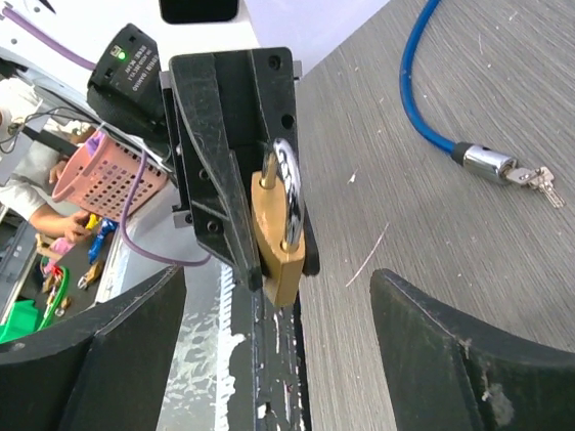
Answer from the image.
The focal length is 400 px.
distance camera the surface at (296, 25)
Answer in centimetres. approx. 72.0 centimeters
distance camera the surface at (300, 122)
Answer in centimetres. approx. 66.1 centimeters
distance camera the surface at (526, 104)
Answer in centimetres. approx. 37.3 centimeters
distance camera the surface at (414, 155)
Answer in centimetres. approx. 44.0 centimeters
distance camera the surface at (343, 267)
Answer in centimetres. approx. 43.1 centimeters
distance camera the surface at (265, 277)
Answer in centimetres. approx. 17.3 centimeters
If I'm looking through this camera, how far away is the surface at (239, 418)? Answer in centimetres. approx. 42.3 centimeters
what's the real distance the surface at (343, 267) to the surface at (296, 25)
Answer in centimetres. approx. 49.0 centimeters
